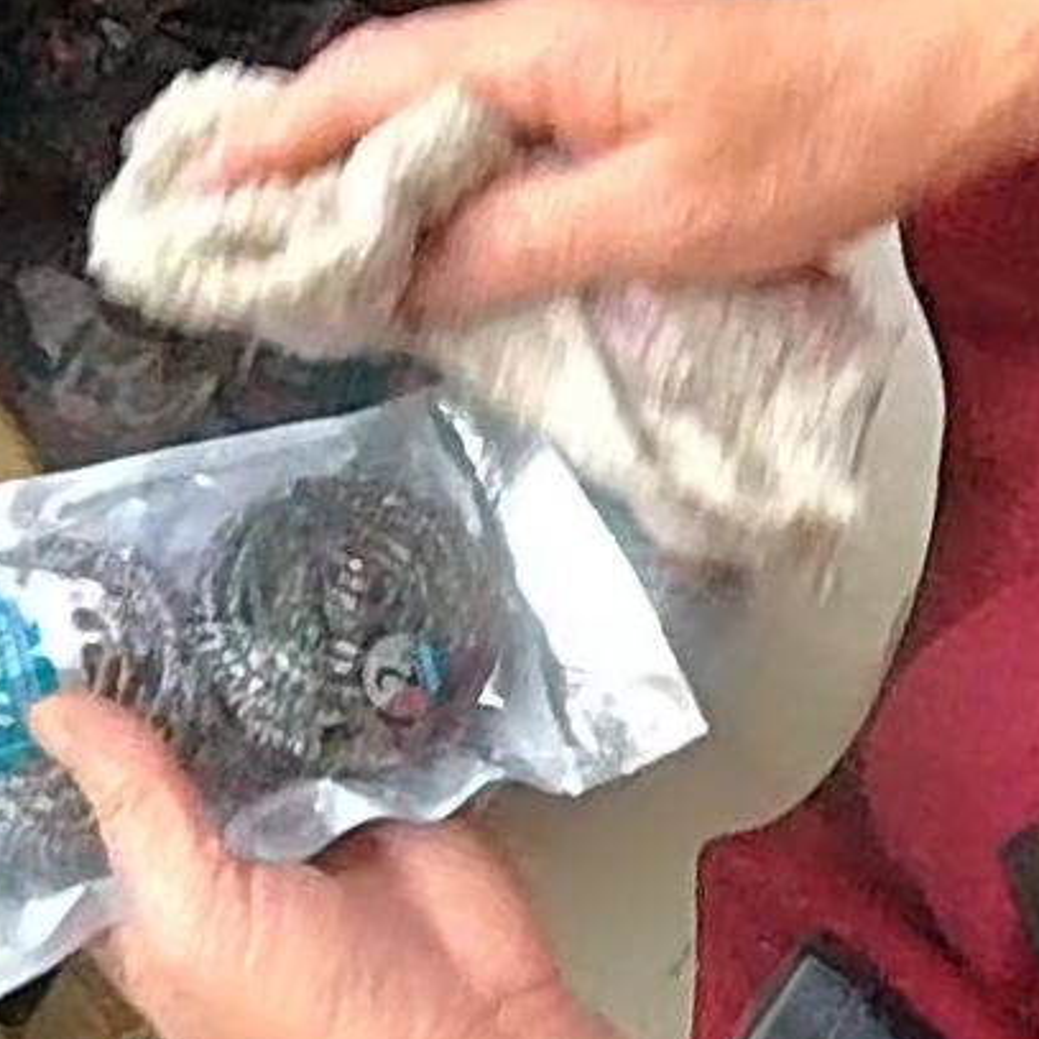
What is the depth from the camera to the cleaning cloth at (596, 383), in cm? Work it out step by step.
Edges: (129, 125), (865, 468)
Physical size parallel to the image plane: about 15.5 cm
Size in the image = sqrt((865 - 129)^2 + (468 - 125)^2) = 812 px
Focal length: about 1650 px
Depth = focal length * physical size / size in the image = 1650 * 15.5 / 812 = 31.5 cm
